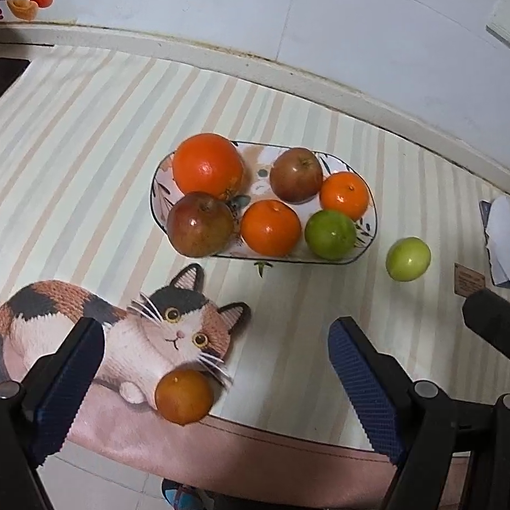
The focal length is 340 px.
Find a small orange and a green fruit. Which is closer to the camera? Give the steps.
Small orange: pixel (184, 397), depth ≈ 26.4 cm
Green fruit: pixel (329, 235), depth ≈ 33.6 cm
Comparison: 26.4 < 33.6
Answer: small orange
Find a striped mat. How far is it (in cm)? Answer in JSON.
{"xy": [59, 163], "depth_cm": 41.4}
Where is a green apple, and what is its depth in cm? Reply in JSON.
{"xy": [408, 259], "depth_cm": 34.9}
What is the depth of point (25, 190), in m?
0.39
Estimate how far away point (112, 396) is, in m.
0.30
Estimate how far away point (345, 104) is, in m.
0.49
